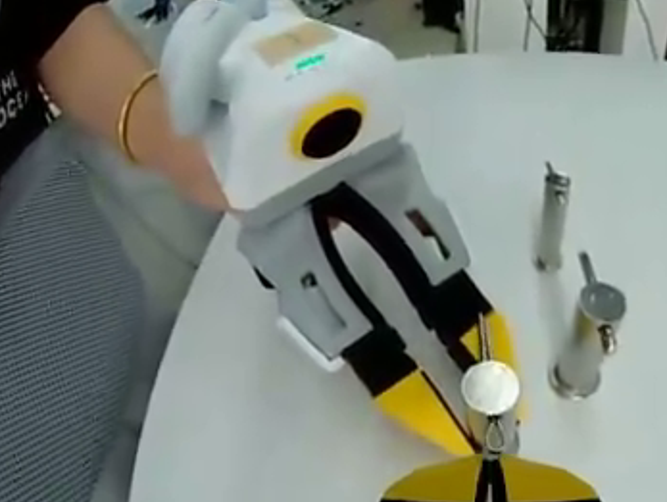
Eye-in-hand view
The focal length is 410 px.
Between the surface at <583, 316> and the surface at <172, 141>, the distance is twenty-one centimetres.
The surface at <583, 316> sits twelve centimetres from the camera.
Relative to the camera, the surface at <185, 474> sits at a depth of nineteen centimetres.
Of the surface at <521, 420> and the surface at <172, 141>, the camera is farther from the surface at <172, 141>.
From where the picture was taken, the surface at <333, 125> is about thirteen centimetres away.
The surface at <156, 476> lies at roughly twenty centimetres from the camera.
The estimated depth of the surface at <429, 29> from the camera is three hundred two centimetres.
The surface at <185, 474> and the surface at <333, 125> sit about nineteen centimetres from each other.
